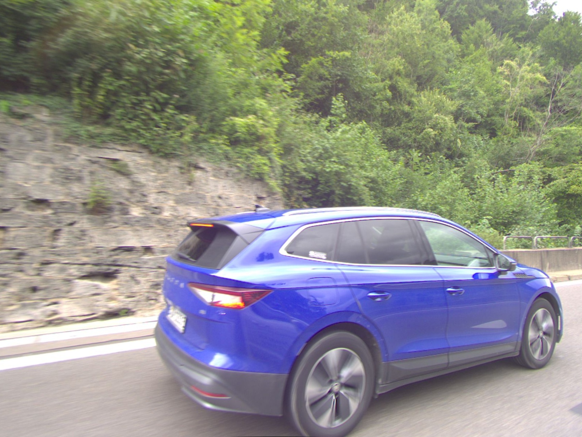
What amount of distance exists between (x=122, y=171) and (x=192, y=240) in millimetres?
4675

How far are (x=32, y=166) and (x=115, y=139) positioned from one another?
1.37 m

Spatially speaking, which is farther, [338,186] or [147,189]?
[338,186]

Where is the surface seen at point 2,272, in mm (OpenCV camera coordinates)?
(-4016, 718, 4825)

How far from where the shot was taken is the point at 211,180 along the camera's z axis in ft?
23.2

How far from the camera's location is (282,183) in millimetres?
9072

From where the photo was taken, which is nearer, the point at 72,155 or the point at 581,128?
the point at 72,155

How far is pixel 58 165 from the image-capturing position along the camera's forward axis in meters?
5.65

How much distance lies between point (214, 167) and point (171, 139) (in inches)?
37.3

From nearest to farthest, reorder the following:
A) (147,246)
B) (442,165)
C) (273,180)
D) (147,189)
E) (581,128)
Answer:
(147,246)
(147,189)
(273,180)
(442,165)
(581,128)

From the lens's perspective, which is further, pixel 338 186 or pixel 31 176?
pixel 338 186

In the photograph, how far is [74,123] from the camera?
235 inches

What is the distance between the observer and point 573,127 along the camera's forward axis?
3714 centimetres

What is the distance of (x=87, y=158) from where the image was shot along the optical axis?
587cm

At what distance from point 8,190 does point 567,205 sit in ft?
126

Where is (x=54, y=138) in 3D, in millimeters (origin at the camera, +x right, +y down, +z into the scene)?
(-3894, -1255, 5762)

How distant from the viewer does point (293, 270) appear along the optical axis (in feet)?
8.16

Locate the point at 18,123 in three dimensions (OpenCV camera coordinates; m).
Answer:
(-4.35, -1.46, 5.56)

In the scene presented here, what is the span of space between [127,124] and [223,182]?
2010mm

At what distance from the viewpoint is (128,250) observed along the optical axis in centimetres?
186

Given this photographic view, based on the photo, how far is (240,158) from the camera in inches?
295

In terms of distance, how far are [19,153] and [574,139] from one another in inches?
1683

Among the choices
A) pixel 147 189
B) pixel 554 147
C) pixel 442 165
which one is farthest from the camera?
pixel 554 147
